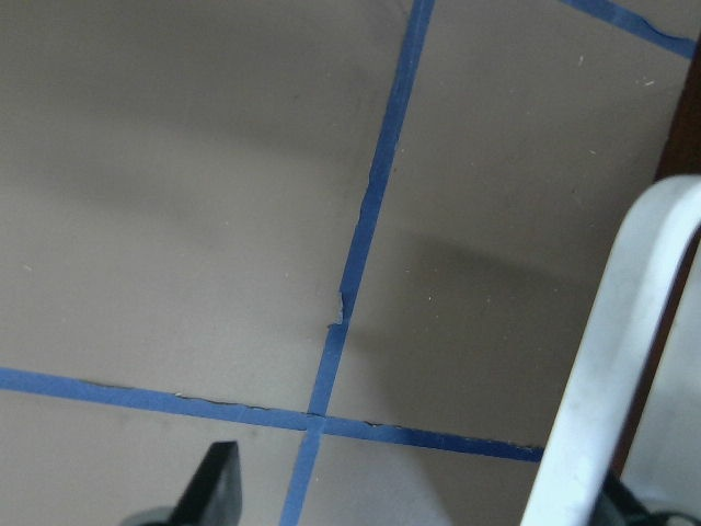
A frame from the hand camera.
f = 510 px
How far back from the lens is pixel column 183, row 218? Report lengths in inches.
9.0 in.
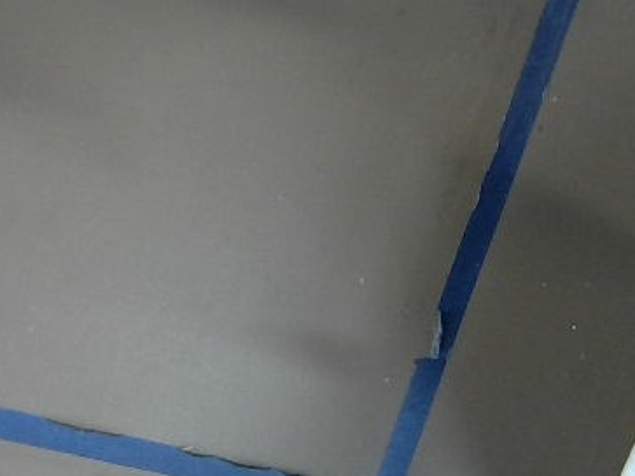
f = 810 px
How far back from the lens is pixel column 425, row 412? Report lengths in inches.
10.6 in.
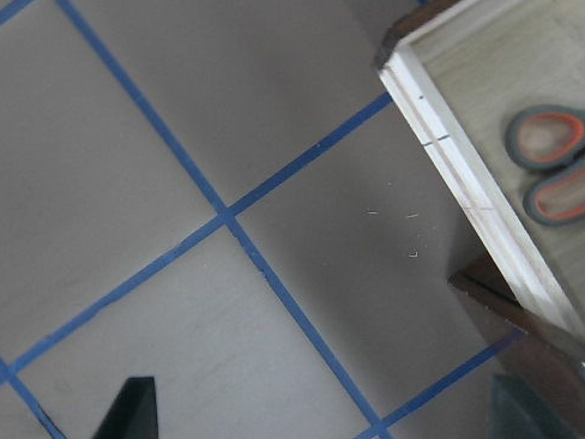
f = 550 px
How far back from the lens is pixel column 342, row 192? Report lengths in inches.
18.9 in.
